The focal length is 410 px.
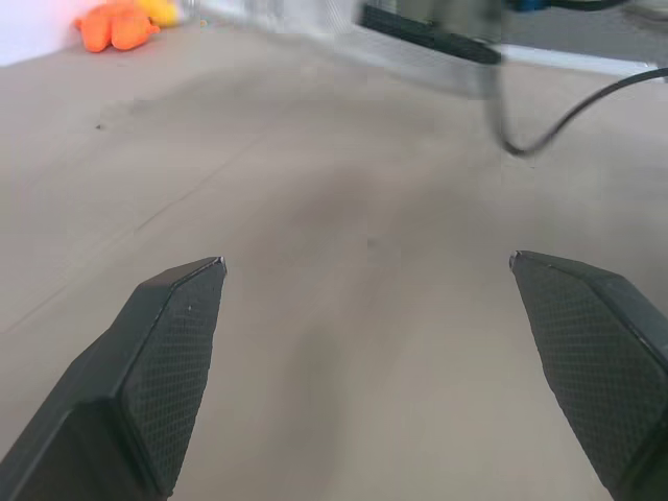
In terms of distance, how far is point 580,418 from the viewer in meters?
0.073

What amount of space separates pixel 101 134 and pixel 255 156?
15.0 centimetres

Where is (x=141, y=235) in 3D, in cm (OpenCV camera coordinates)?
(-11.9, -1.0, 25.0)

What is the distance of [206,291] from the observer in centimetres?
8.7

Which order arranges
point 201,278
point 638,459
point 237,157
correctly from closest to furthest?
point 638,459 → point 201,278 → point 237,157

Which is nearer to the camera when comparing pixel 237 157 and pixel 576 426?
pixel 576 426

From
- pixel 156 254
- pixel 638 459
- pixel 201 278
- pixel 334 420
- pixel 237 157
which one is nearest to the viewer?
pixel 638 459

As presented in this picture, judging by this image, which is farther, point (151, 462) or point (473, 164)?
point (473, 164)

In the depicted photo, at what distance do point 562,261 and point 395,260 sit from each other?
14.2 centimetres

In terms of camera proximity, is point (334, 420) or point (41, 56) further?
point (41, 56)

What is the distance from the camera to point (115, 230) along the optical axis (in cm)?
25.3

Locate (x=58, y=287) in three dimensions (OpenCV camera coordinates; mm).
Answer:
(-147, 19, 215)

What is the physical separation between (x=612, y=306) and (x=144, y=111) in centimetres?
43.5

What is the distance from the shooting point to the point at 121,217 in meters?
0.263

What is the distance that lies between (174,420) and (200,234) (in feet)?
0.631

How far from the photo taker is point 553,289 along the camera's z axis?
0.083m

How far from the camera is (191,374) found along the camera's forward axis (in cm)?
7.6

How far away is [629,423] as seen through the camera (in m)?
0.061

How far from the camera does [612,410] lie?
0.213ft

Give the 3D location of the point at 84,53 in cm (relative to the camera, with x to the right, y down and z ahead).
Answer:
(-35.4, -27.8, 56.8)

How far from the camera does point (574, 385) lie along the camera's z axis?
7.5 cm

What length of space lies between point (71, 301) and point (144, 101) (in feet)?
0.945
